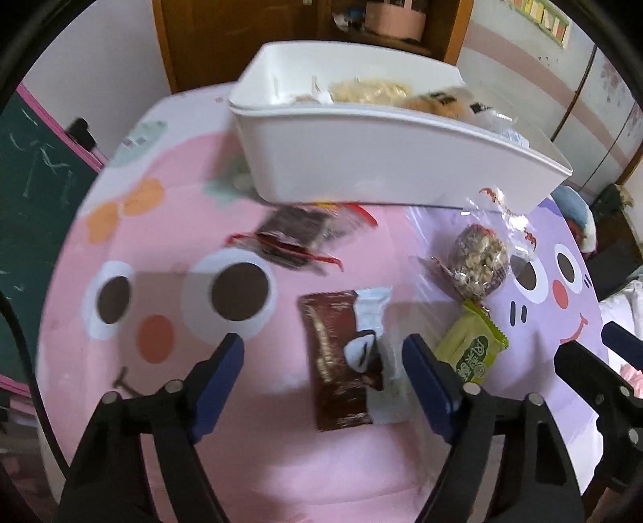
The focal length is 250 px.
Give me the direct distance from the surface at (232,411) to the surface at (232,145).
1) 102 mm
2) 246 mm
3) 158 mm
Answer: 2
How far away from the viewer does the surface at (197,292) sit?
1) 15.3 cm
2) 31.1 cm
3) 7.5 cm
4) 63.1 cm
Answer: 1
